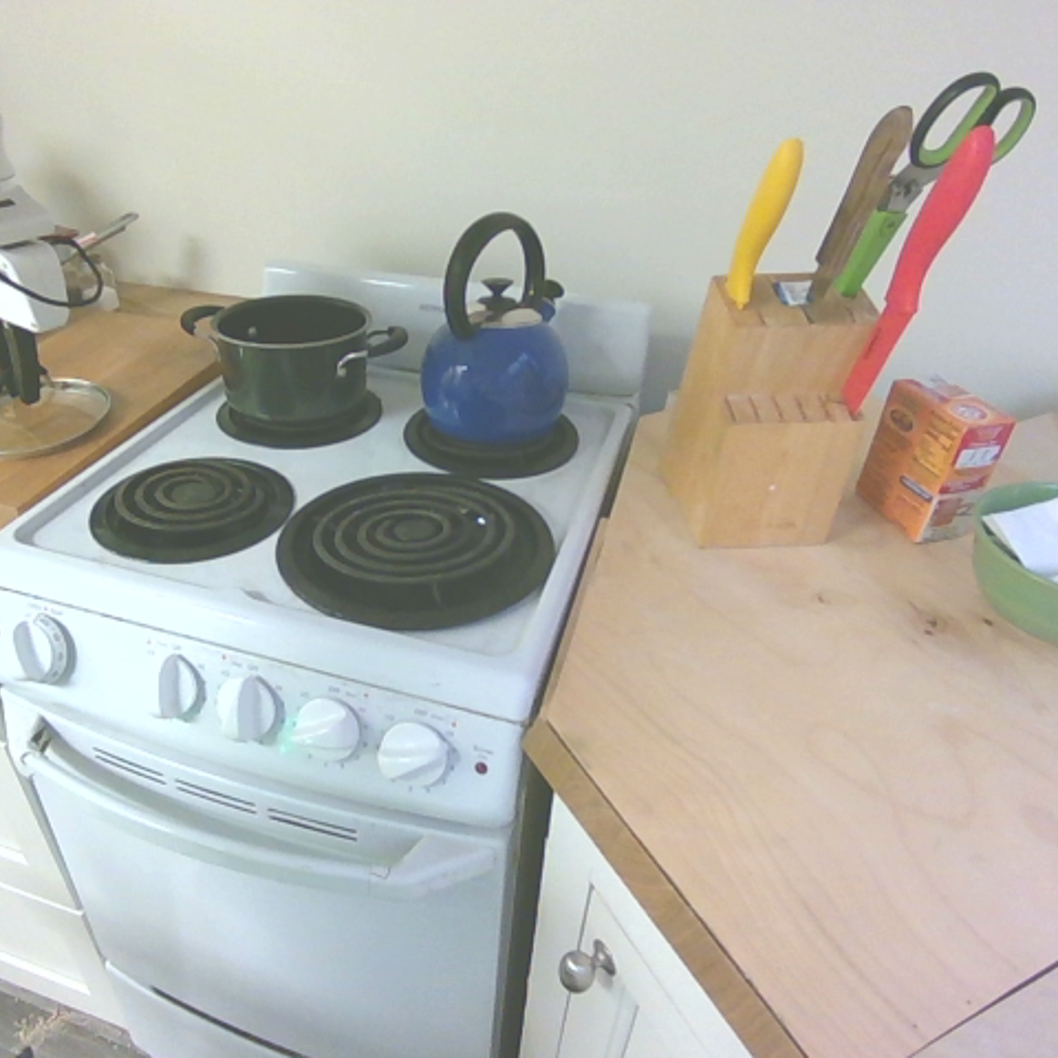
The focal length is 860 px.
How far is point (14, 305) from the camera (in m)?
0.79
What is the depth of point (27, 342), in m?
0.85
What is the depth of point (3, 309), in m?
0.81
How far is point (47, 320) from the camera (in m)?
0.79
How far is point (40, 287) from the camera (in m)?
0.78
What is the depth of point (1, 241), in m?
0.75
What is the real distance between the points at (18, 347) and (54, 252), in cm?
11.6
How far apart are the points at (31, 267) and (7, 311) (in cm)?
6.5
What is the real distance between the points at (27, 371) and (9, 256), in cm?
14.3
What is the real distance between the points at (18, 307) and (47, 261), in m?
0.05
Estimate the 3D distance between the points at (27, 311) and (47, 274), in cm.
3.8
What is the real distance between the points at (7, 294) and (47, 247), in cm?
5.9
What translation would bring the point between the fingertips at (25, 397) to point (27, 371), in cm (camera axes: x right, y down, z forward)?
1.9, -2.1, -3.6
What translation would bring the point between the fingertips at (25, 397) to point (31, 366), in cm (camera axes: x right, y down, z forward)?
2.2, -2.6, -3.5
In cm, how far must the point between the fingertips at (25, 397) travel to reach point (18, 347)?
7.3
